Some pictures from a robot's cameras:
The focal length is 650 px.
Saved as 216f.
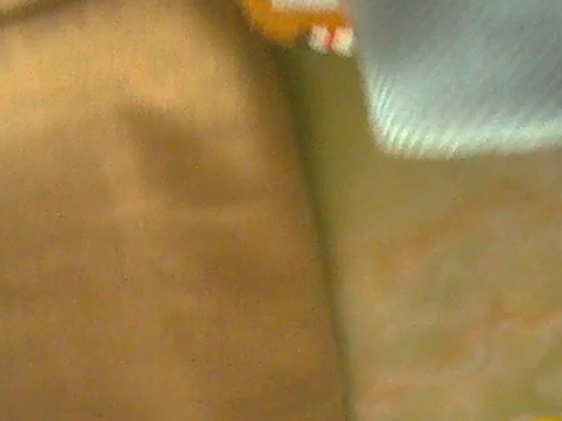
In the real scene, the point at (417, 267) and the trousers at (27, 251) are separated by 14 cm, point to point.
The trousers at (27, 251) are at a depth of 23 cm.
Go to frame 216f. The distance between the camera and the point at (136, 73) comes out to 20 cm.
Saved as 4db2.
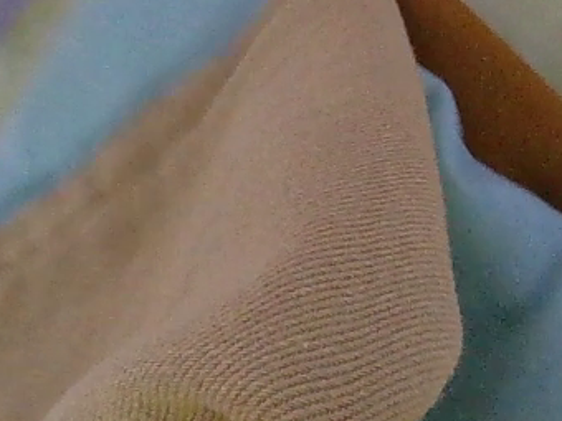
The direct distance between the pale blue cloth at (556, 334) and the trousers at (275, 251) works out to 10 cm.
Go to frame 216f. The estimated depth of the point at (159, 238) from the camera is 21 cm.
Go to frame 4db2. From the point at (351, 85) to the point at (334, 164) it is 3 cm.
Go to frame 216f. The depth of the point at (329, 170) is 20 cm.
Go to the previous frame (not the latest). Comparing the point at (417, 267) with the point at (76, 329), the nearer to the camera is the point at (417, 267).
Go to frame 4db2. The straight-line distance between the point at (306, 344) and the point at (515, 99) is 17 cm.
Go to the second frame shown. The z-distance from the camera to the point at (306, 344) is 8 cm.
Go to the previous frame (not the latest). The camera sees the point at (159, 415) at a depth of 22 cm.
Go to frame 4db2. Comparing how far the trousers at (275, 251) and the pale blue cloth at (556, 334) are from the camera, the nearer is the trousers.
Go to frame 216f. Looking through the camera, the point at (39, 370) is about 23 cm away.
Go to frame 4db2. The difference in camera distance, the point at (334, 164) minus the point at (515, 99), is -11 cm.
